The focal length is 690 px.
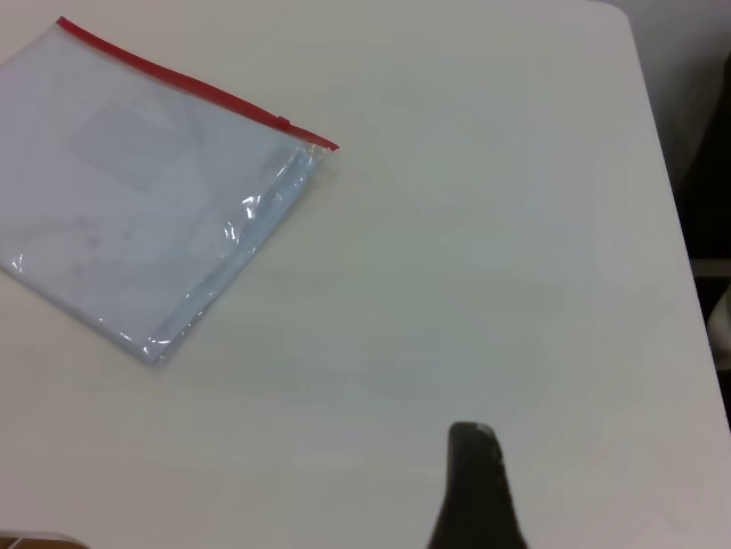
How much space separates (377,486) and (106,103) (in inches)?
16.01

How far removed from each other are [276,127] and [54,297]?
232 mm

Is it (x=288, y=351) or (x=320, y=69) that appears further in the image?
(x=320, y=69)

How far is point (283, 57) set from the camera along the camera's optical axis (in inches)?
25.86

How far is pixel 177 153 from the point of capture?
592 millimetres

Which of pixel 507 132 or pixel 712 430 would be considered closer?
pixel 712 430

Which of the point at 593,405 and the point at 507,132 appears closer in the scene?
the point at 593,405

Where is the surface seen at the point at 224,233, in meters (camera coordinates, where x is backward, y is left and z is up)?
(-0.552, 0.107, 0.037)

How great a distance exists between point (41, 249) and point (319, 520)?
11.64 inches

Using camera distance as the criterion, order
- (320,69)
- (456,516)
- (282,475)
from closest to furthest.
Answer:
1. (456,516)
2. (282,475)
3. (320,69)

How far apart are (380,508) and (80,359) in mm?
233

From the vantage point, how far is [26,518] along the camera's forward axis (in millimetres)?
438

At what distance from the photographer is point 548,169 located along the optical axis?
60.1 cm

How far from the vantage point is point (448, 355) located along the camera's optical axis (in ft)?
1.665

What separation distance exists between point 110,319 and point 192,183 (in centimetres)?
13.5

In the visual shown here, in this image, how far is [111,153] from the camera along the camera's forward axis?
589 millimetres

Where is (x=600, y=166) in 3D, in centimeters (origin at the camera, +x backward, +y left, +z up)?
(-60.6, -20.9, 9.9)

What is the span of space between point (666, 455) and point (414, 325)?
0.193 meters

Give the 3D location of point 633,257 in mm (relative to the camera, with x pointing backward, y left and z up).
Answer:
(-559, -219, 18)

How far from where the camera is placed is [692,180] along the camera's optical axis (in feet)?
2.883

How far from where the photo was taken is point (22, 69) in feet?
2.082

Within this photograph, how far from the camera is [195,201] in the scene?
22.32 inches

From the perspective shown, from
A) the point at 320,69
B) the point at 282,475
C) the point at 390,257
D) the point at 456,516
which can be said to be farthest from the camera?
the point at 320,69
